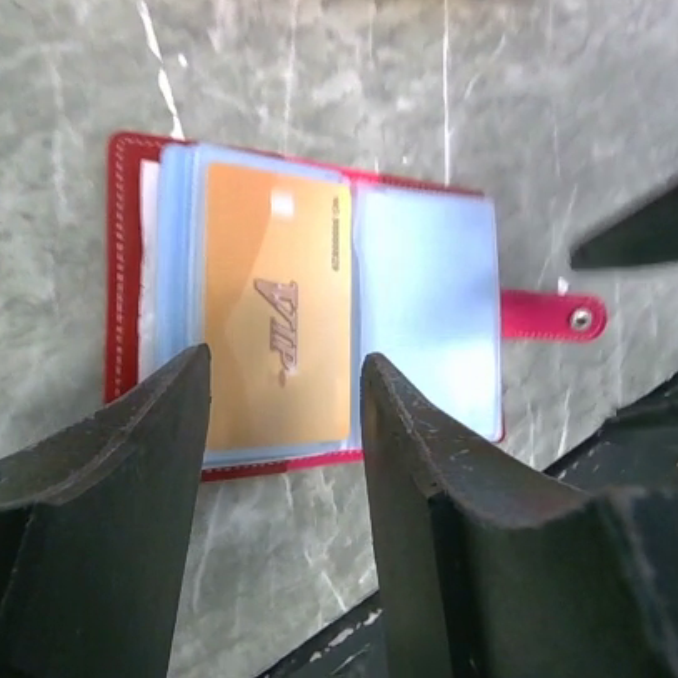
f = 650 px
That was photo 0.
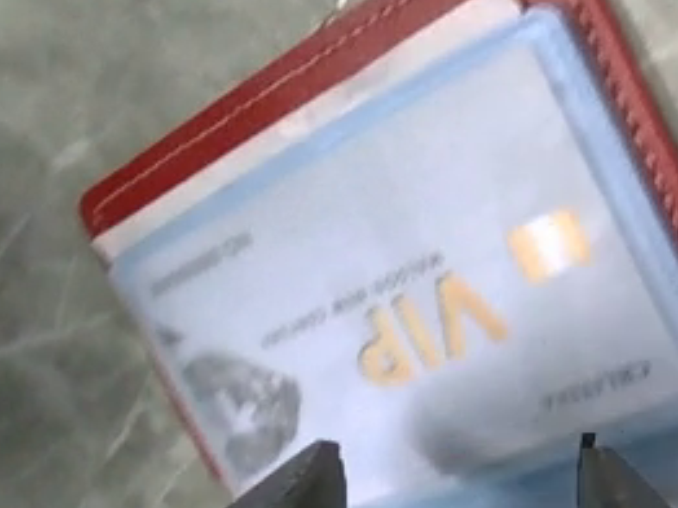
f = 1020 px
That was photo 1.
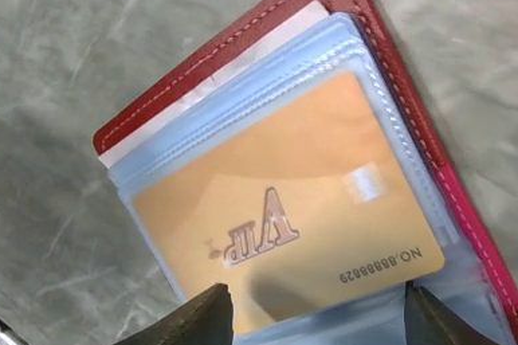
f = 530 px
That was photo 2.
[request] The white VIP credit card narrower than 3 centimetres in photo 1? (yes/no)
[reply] No
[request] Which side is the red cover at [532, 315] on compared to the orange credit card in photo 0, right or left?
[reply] right
